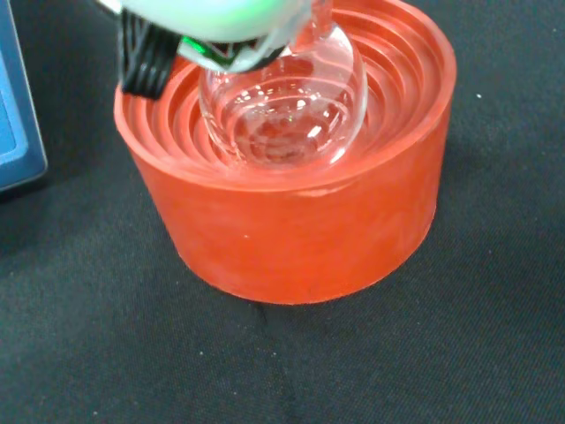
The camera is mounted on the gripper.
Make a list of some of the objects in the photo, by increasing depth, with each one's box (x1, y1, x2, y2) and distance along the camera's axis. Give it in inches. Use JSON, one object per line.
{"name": "red round flask stand", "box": [115, 0, 456, 305], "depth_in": 5.3}
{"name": "blue device", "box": [0, 0, 47, 191], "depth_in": 7.2}

